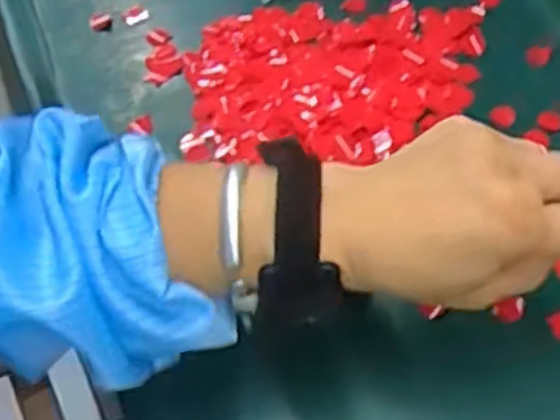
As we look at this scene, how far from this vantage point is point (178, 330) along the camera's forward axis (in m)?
0.350

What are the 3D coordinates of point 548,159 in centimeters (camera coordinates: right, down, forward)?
(11.9, -2.2, 35.0)

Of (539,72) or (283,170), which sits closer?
(283,170)

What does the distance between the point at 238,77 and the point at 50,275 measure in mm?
259

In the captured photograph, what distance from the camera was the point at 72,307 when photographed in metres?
0.321

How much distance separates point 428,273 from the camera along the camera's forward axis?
349 millimetres

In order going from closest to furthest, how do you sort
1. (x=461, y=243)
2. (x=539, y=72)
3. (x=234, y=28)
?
(x=461, y=243) → (x=539, y=72) → (x=234, y=28)

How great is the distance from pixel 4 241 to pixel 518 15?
1.295ft

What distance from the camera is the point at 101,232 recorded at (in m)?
0.337

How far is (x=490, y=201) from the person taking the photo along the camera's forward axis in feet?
1.079

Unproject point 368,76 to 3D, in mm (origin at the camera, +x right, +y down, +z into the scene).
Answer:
(59, -90, 542)

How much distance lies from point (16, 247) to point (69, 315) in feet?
0.115

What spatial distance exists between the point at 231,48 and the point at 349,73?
3.42 inches

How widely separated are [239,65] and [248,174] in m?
0.201

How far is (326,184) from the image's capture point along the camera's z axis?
1.198 ft

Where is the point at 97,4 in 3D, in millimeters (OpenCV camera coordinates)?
(-136, -156, 638)

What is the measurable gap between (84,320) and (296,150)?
4.55 inches

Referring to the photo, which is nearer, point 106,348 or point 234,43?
point 106,348

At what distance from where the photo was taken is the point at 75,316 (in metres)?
0.323

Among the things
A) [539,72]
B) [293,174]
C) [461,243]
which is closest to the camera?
[461,243]

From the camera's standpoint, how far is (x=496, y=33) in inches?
22.05

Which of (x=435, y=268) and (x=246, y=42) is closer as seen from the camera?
(x=435, y=268)

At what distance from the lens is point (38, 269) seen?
1.082 ft
